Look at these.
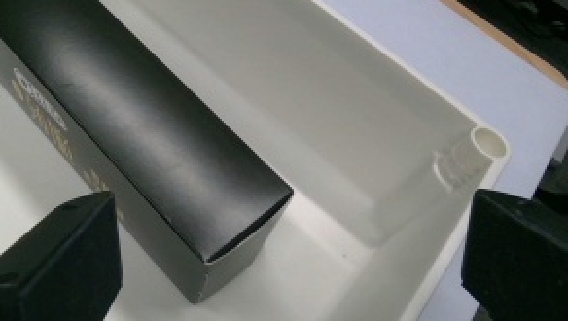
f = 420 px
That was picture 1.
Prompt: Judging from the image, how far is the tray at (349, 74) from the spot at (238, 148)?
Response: 3.0 inches.

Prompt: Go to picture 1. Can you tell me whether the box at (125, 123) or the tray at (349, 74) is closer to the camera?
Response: The box.

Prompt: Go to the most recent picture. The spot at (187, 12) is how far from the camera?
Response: 10.1 inches.

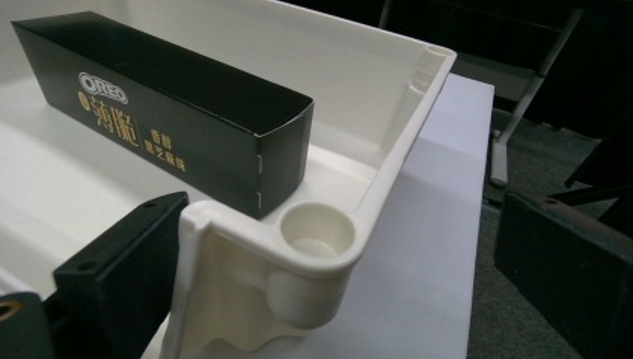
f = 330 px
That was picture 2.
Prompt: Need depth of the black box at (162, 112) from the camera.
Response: 6.4 inches.

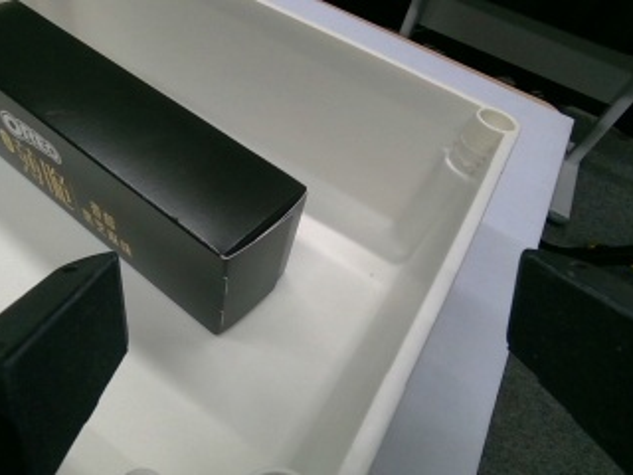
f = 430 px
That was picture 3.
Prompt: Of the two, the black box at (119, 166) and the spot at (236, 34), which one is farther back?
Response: The spot at (236, 34).

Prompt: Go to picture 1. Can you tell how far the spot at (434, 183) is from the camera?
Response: 8.1 inches.

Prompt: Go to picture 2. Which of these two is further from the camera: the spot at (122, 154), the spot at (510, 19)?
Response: The spot at (510, 19).

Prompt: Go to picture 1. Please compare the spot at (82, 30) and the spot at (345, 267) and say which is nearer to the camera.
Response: The spot at (82, 30).

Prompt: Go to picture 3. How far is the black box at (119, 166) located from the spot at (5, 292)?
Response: 3.0 inches.

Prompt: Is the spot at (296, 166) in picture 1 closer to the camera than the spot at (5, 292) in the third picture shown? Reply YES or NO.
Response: NO.

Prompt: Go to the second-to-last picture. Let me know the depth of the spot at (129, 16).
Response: 11.3 inches.

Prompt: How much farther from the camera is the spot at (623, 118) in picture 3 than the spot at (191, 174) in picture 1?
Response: 77.0 inches.

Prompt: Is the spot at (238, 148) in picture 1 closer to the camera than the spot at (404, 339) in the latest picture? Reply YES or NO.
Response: NO.

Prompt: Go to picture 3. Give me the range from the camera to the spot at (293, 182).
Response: 6.5 inches.

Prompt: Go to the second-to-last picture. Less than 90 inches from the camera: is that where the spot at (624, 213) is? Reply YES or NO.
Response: YES.

